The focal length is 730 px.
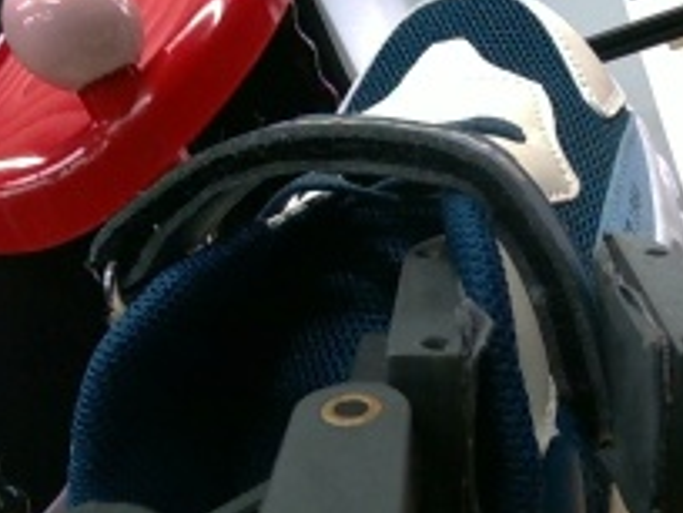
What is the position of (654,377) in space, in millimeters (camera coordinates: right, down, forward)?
(33, 13, 72)

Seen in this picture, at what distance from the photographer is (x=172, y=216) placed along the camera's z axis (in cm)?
10.9

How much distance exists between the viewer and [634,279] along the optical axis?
3.40 inches

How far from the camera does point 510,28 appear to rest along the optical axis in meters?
0.167

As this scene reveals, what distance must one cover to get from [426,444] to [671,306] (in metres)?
0.032

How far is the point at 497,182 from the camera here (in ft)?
0.293

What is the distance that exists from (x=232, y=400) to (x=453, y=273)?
4.7 centimetres

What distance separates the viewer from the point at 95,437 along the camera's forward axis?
10.1cm

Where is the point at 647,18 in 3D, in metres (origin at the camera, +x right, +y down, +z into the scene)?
(0.431, -0.337, 0.965)

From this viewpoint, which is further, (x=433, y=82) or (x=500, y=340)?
(x=433, y=82)

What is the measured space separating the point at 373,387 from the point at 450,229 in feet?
0.088

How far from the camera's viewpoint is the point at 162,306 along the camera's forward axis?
10.2 cm

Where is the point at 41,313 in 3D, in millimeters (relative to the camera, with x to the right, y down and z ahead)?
(-509, 99, 1377)

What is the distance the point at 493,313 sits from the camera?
3.36 inches

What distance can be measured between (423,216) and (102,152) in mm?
109

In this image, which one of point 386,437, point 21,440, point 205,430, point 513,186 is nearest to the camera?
point 386,437

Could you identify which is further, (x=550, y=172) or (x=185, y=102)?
(x=185, y=102)

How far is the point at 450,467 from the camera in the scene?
0.076 metres

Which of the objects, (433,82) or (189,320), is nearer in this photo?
(189,320)

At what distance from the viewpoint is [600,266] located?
9.5 cm

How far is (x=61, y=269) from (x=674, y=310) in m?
1.436

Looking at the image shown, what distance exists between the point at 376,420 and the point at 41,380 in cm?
139.5

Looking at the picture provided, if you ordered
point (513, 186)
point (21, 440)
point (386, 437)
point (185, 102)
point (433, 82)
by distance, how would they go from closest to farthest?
point (386, 437) < point (513, 186) < point (433, 82) < point (185, 102) < point (21, 440)
